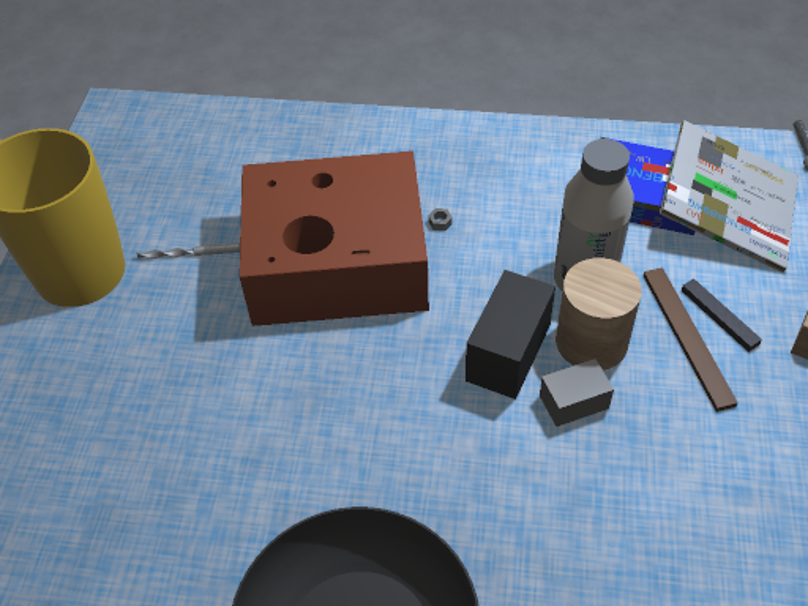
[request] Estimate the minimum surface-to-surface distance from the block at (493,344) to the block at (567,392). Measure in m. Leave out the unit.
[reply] 0.013
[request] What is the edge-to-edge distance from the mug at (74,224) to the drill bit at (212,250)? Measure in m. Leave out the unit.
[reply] 0.010
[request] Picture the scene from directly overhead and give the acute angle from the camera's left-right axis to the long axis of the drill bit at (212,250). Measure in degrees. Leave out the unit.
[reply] 4
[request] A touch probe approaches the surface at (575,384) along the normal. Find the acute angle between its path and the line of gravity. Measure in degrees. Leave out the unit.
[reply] 0
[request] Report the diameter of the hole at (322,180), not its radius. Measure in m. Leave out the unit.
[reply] 0.016
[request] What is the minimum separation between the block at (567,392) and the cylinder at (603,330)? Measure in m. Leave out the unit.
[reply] 0.006
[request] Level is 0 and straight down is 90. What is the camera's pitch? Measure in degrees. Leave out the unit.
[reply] 52
